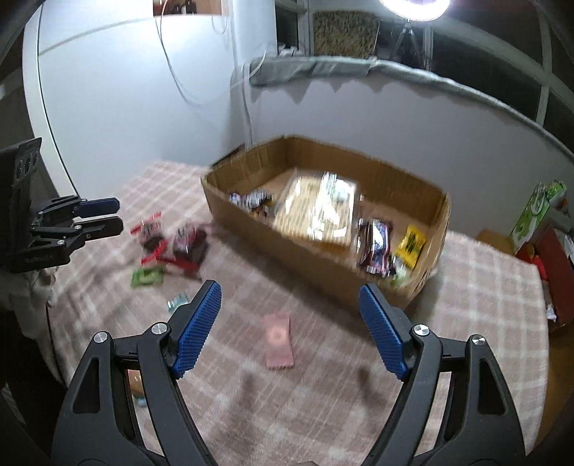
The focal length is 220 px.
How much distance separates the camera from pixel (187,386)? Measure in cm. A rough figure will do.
13 cm
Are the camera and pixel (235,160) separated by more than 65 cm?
No
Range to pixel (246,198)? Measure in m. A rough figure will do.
0.26 m
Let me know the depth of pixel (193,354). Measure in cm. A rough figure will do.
7 cm
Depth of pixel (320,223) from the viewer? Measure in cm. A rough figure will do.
22 cm
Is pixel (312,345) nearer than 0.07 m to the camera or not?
No
